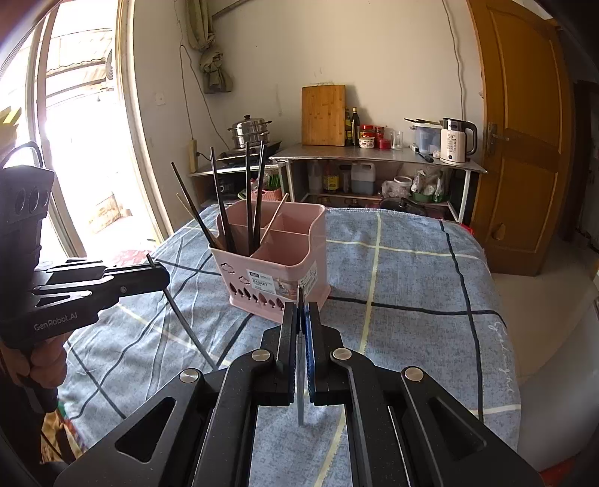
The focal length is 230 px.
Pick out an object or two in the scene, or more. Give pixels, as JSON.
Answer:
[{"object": "dark chopstick", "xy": [187, 322]}]

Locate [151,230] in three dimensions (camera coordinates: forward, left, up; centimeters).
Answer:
(142.3, 106.1, 15.2)

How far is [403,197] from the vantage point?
122.1 centimetres

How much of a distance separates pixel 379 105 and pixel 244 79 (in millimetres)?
1014

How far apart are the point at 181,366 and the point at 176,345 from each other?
0.132ft

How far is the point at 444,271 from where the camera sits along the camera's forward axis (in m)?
0.347

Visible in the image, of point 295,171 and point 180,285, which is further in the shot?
point 295,171

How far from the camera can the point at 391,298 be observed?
0.320 meters

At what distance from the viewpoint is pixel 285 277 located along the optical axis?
0.256m

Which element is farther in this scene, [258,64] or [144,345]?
[258,64]

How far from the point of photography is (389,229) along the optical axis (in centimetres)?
48.3

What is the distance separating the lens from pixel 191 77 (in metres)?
1.159

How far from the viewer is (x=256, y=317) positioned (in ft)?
1.069

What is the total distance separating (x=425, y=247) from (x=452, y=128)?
0.862m

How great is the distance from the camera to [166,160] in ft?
4.001

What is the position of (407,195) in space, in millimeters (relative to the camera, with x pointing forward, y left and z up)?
(1318, -691, 354)

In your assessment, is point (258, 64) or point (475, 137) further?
point (258, 64)

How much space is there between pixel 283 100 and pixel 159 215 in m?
1.181
